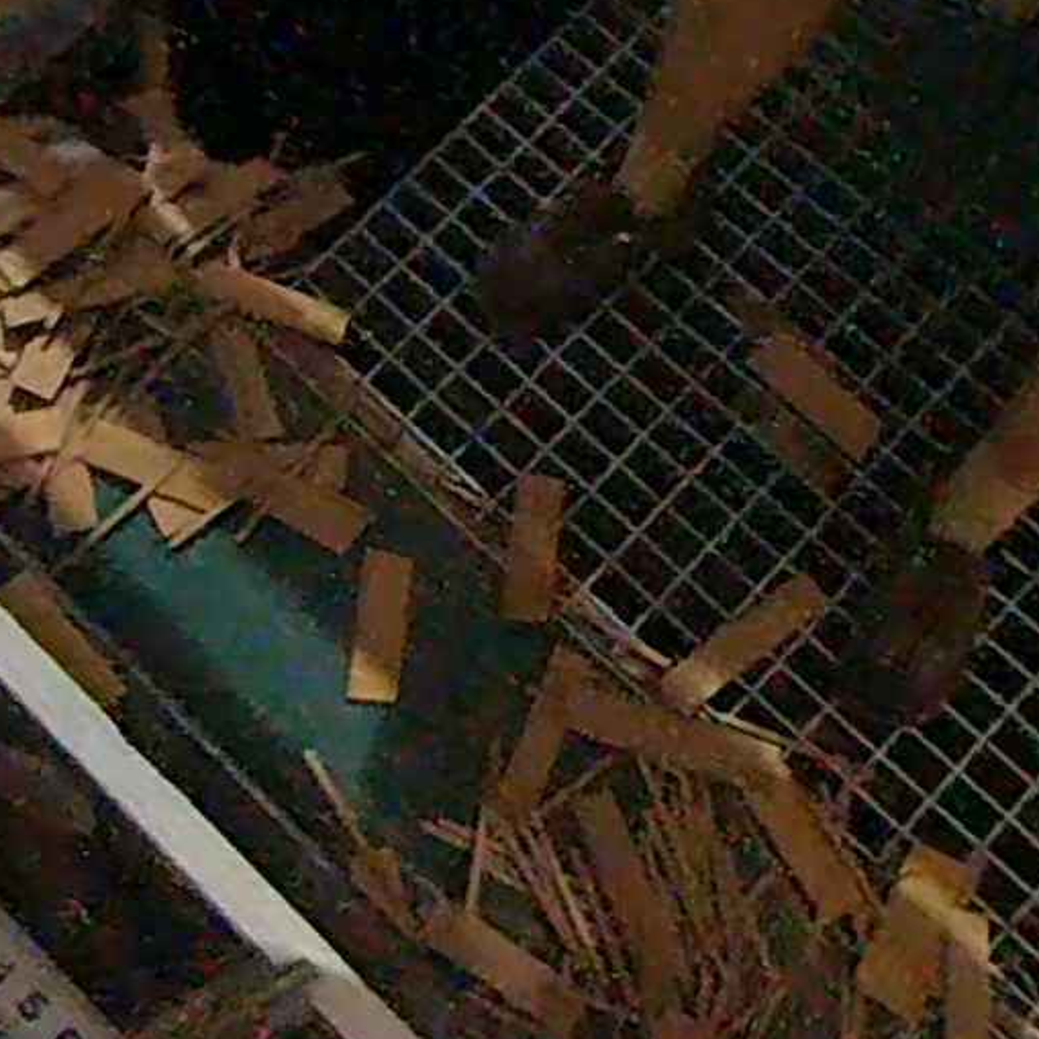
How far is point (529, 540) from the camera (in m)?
1.085
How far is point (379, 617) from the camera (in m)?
1.064
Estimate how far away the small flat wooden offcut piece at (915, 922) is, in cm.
97.9
